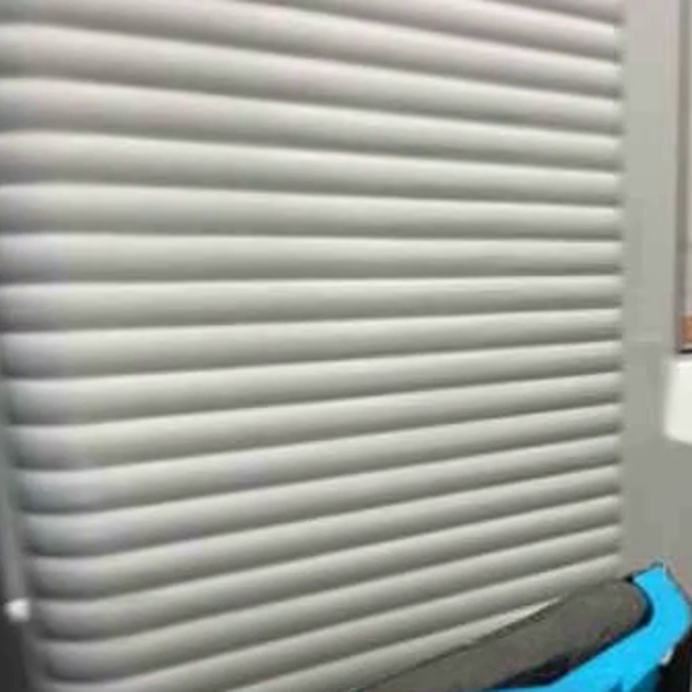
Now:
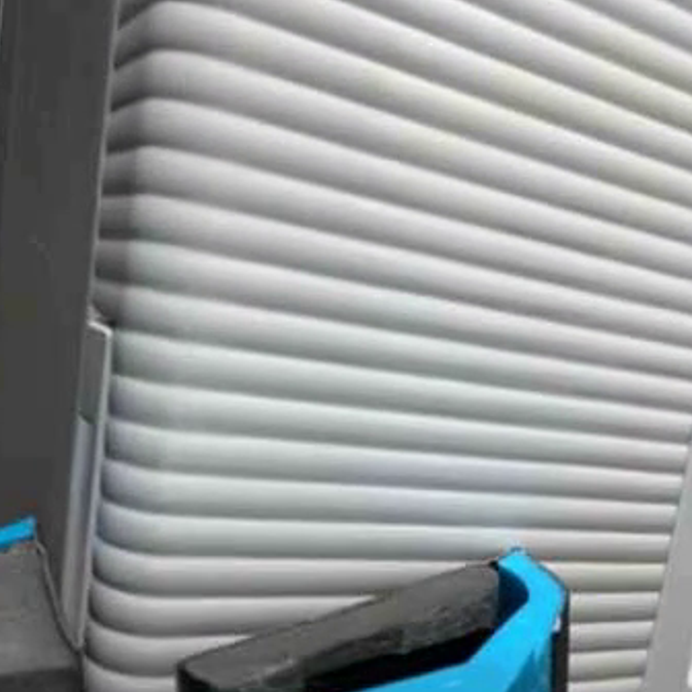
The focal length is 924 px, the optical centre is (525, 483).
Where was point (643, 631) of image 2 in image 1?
[609, 383]
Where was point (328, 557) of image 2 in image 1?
[250, 320]
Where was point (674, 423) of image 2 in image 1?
[598, 148]
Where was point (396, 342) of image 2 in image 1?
[270, 67]
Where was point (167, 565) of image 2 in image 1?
[72, 342]
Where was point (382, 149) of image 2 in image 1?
out of view
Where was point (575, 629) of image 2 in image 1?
[536, 385]
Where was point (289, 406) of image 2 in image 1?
[166, 149]
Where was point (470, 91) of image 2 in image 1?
out of view
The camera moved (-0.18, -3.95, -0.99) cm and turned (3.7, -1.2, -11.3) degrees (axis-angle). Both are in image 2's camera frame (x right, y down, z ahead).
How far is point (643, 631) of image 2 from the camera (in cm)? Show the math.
In image 1: (609, 383)
Lens distortion: small
Without the rotation = (609, 383) rotated by (-3.7, 1.2, 11.3) degrees = (640, 463)
Parallax in y = 463 - 631 = -168 px
Pixels from centre = 463 - 483 = -20 px
Depth = (focal length * move down - pixels from centre * move ahead) / parallax = (924 * (-3.95) - (-20) * (-0.99)) / (-168) = (-3649.8 - 19.8) / (-168) = -3669.6 / (-168) = 21.8 cm
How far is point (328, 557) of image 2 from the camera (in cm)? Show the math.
In image 1: (250, 320)
Lens distortion: small
Without the rotation = (250, 320) rotated by (-3.7, 1.2, 11.3) degrees = (304, 333)
Parallax in y = 333 - 557 = -224 px
Pixels from centre = 333 - 483 = -150 px
Depth = (focal length * move down - pixels from centre * move ahead) / parallax = (924 * (-3.95) - (-150) * (-0.99)) / (-224) = (-3649.8 - 148.5) / (-224) = -3798.3 / (-224) = 17.0 cm
